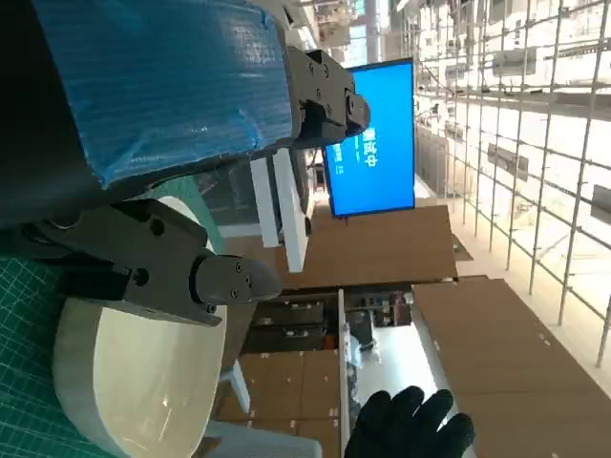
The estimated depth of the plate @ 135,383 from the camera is 36 centimetres.
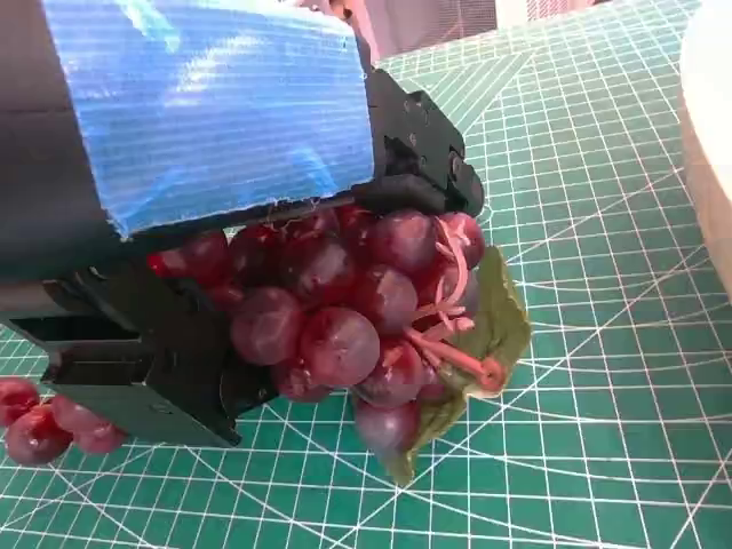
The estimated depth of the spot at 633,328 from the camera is 13 centimetres.
